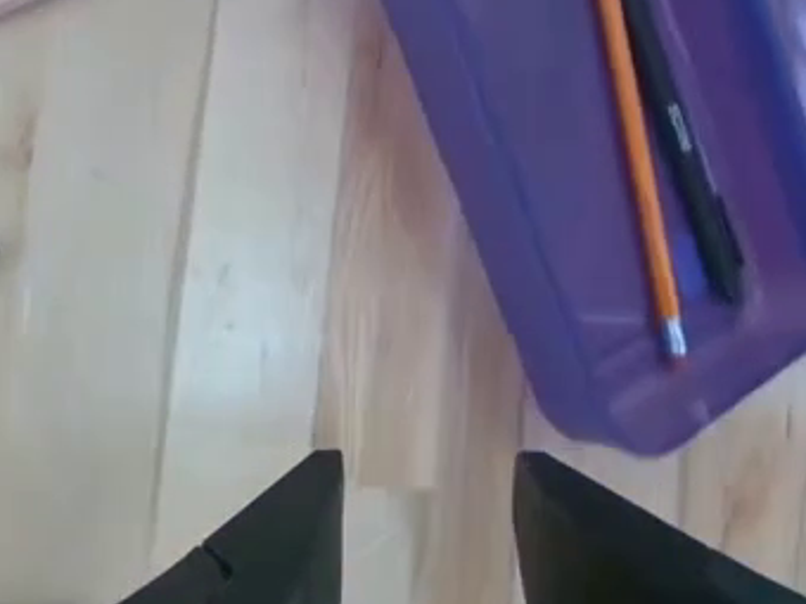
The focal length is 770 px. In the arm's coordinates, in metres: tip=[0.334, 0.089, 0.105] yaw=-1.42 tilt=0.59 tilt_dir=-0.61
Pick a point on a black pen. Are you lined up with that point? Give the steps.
Black pen: at (693, 188)
Going straight down, the gripper lands at: (213, 434)
Error right in the image ≈ 0.187 m
Error up in the image ≈ 0.093 m
Image right, in the arm's axes = (cos(yaw), sin(yaw)) = (cos(-1.42), sin(-1.42)) = (0.150, -0.989)
Image up, in the arm's axes = (-sin(yaw), cos(yaw)) = (0.989, 0.150)
Move = error right · image right + error up · image up = 0.187 · (0.150, -0.989) + 0.093 · (0.989, 0.150) = (0.120, -0.171) m
New position = tip + move = (0.334, 0.089) + (0.120, -0.171) = (0.454, -0.082) m
Length of the move = √(0.120² + (-0.171)²) = 0.209 m
Lined up (within 0.02 m)? 0.209 ≥ 0.02, so no
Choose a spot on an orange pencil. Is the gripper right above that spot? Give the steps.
Orange pencil: at (631, 131)
Going straight down, the gripper lands at: (213, 434)
Error right in the image ≈ 0.156 m
Error up in the image ≈ 0.111 m
Image right, in the arm's axes = (cos(yaw), sin(yaw)) = (cos(-1.42), sin(-1.42)) = (0.150, -0.989)
Image up, in the arm's axes = (-sin(yaw), cos(yaw)) = (0.989, 0.150)
Move = error right · image right + error up · image up = 0.156 · (0.150, -0.989) + 0.111 · (0.989, 0.150) = (0.133, -0.138) m
New position = tip + move = (0.334, 0.089) + (0.133, -0.138) = (0.467, -0.049) m
Length of the move = √(0.133² + (-0.138)²) = 0.192 m
Lined up (within 0.02 m)? 0.192 ≥ 0.02, so no
